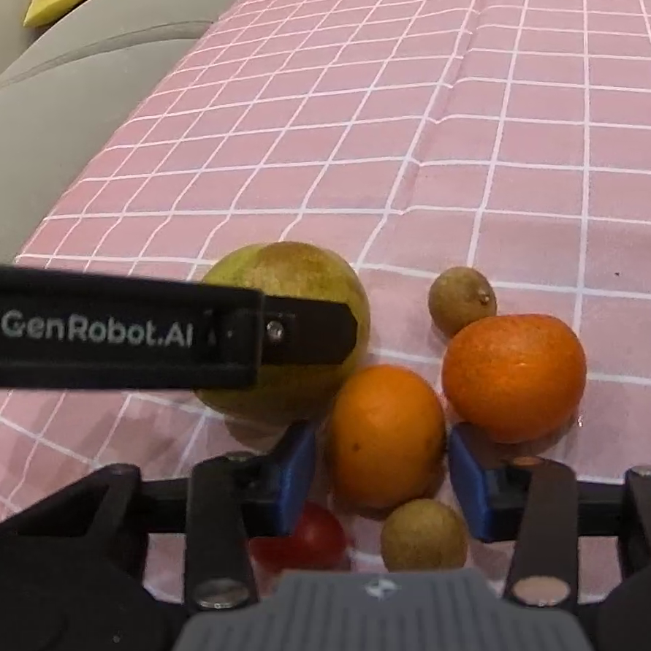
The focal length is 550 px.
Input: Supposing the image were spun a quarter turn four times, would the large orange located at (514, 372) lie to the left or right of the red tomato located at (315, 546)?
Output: right
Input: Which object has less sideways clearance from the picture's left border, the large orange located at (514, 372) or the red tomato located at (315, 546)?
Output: the red tomato
